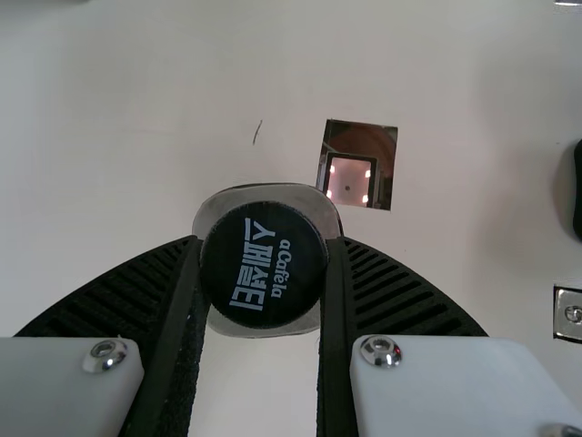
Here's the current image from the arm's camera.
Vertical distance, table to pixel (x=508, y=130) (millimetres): 0
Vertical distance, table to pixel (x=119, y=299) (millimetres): 190
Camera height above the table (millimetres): 279
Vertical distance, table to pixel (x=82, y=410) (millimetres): 220
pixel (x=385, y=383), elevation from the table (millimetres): 213
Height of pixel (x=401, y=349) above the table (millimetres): 207
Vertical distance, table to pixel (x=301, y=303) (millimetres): 170
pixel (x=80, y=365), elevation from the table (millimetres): 214
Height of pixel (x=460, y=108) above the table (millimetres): 0
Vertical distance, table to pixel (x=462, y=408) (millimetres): 216
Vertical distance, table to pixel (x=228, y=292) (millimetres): 171
